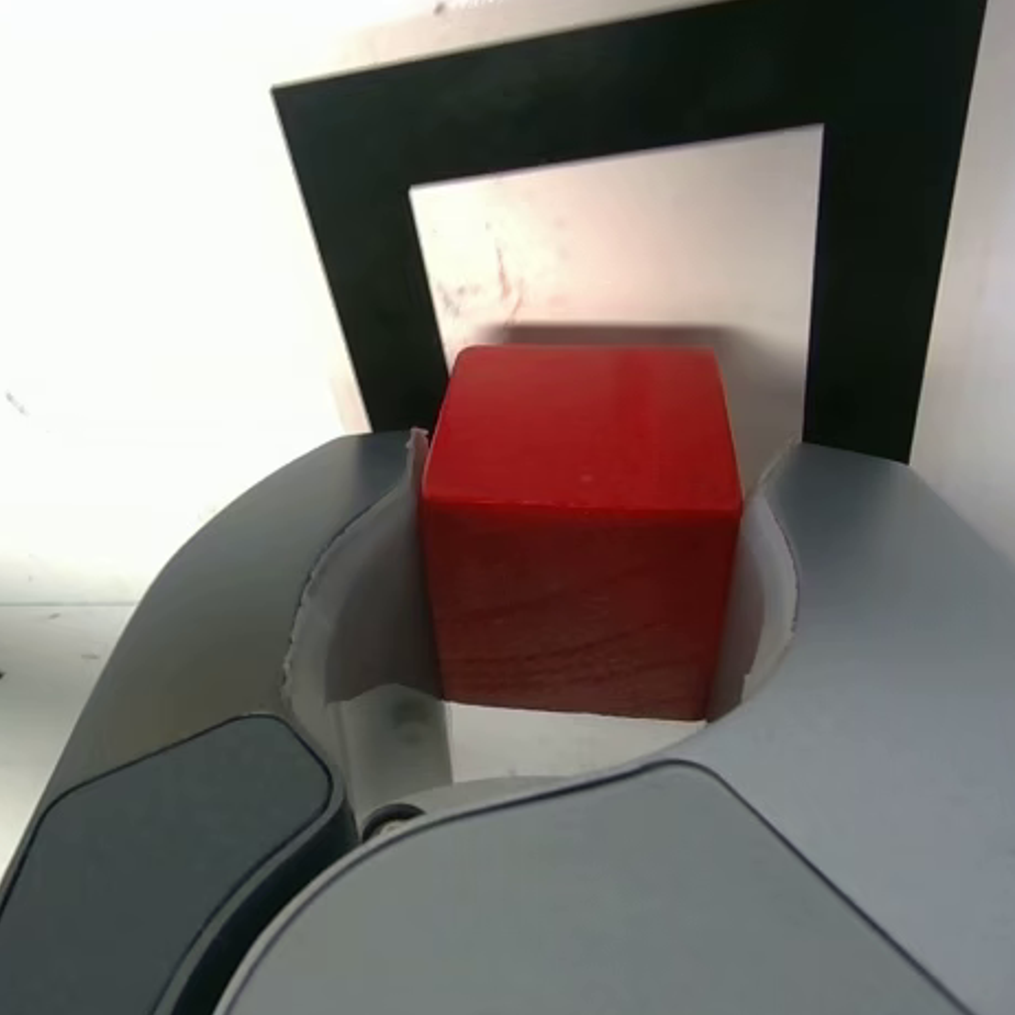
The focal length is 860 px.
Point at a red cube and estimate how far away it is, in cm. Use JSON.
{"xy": [581, 484], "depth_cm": 10.7}
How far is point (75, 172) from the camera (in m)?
0.146
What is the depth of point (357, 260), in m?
0.147
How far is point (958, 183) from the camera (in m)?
0.122
